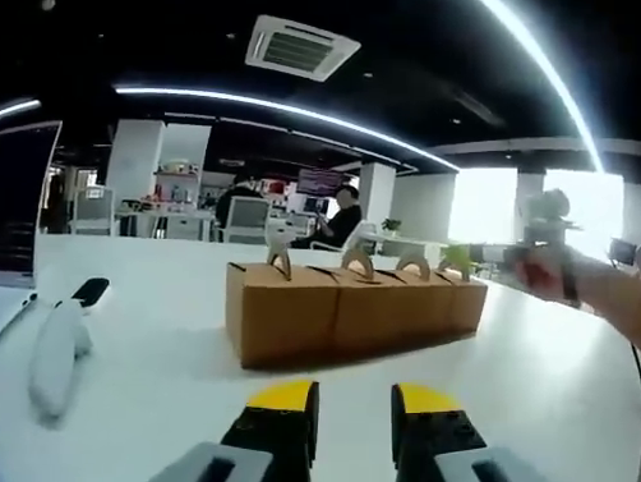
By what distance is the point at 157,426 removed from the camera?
0.127m

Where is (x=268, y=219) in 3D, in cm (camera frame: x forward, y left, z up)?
(275.2, 53.4, 22.5)

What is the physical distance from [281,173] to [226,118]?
6.096 feet

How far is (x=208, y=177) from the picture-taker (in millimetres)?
5325

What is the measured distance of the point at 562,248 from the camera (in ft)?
0.762

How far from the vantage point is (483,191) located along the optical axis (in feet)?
14.306

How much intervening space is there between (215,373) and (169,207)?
3372 mm

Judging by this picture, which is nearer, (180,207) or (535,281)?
(535,281)

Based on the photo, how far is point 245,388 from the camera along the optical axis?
0.198 metres

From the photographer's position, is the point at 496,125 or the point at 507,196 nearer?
the point at 496,125

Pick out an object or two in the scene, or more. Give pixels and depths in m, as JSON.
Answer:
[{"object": "white table", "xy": [150, 393], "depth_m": 0.158}]

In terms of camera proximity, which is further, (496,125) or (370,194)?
(370,194)

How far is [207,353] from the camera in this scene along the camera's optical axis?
243mm

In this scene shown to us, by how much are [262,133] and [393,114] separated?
2739mm

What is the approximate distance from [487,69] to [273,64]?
2.179 metres

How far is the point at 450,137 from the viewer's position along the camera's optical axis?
4.017 meters

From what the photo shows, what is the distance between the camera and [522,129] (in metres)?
2.868

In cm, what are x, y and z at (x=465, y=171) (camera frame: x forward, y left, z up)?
(473.7, -285.3, 143.8)
